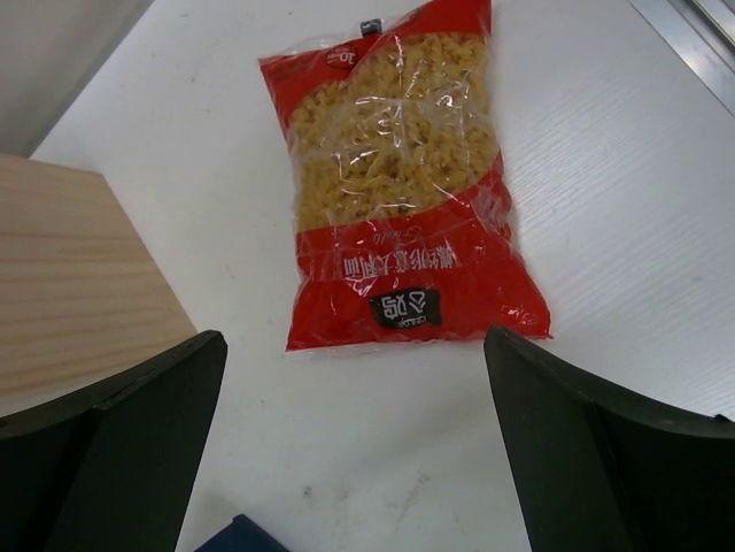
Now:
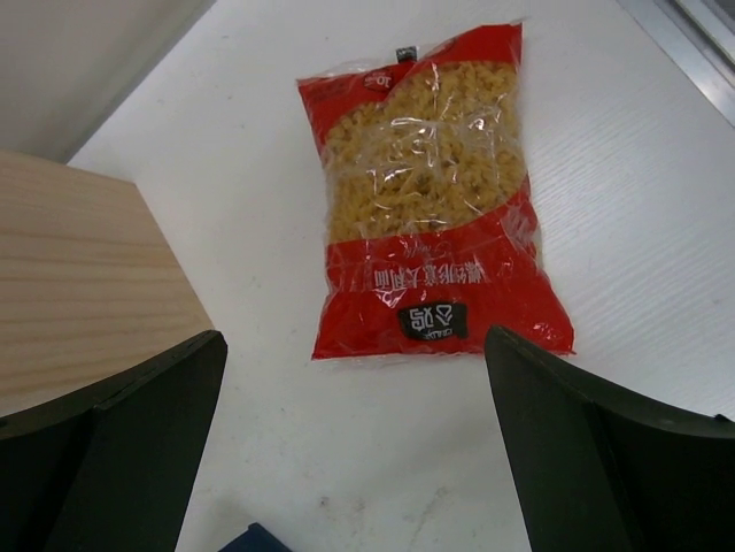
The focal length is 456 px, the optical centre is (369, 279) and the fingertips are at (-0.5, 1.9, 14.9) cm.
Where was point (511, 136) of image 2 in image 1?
[481, 112]
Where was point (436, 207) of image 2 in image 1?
[406, 190]
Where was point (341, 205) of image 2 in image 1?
[308, 191]
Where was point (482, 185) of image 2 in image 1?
[452, 165]
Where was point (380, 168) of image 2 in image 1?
[345, 151]
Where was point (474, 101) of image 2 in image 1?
[441, 76]
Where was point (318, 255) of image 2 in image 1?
[290, 243]
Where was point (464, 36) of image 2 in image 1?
[429, 6]
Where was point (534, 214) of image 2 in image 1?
[508, 193]
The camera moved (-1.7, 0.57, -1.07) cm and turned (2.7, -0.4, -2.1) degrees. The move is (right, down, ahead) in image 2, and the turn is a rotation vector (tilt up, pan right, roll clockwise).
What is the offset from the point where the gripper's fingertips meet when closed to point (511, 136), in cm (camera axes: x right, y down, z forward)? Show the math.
Match in image 1: (481, 112)
Lens distortion: small
With the camera's turn undone = (481, 112) rotated by (-2.7, 0.4, 2.1) degrees = (488, 140)
Shift in x = 488 - 511 = -23 px
Pixels from centre = 488 - 369 = 119 px
Depth = (focal length * move right - pixels from centre * move ahead) / shift = (456 * (-1.7) - 119 * (-1.07)) / (-23) = (-775.2 - (-127.33)) / (-23) = -647.87 / (-23) = 28.2 cm
Right of the camera = (x - centre x) * depth / focal length = (511 - 369) * 28.2 / 456 = 8.8 cm
Down from the camera = (y - centre y) * depth / focal length = (136 - 279) * 28.2 / 456 = -8.8 cm
From the fingertips = (right, down, depth) - fingertips = (8.8, -8.8, 28.2) - (-0.5, 1.9, 14.9) = (9.3, -10.7, 13.3) cm
Between the fingers? no
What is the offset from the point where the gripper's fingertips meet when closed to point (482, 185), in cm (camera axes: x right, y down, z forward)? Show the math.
Match in image 1: (452, 165)
Lens distortion: small
With the camera's turn undone = (452, 165) rotated by (-2.7, 0.4, 2.1) degrees = (458, 191)
Shift in x = 458 - 482 = -24 px
Pixels from centre = 458 - 369 = 89 px
Depth = (focal length * move right - pixels from centre * move ahead) / shift = (456 * (-1.7) - 89 * (-1.07)) / (-24) = (-775.2 - (-95.23)) / (-24) = -679.97 / (-24) = 28.3 cm
Right of the camera = (x - centre x) * depth / focal length = (482 - 369) * 28.3 / 456 = 7.0 cm
Down from the camera = (y - centre y) * depth / focal length = (185 - 279) * 28.3 / 456 = -5.8 cm
From the fingertips = (right, down, depth) - fingertips = (7.0, -5.8, 28.3) - (-0.5, 1.9, 14.9) = (7.5, -7.7, 13.4) cm
Between the fingers? no
